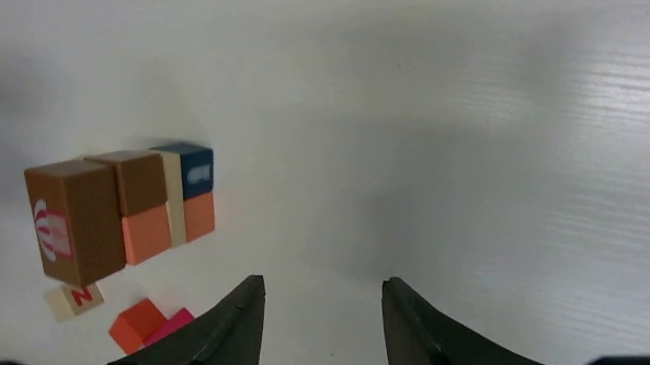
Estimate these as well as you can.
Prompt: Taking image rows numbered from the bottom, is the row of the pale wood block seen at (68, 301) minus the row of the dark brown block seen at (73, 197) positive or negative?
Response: negative

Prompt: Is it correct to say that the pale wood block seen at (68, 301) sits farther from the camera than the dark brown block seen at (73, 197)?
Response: yes

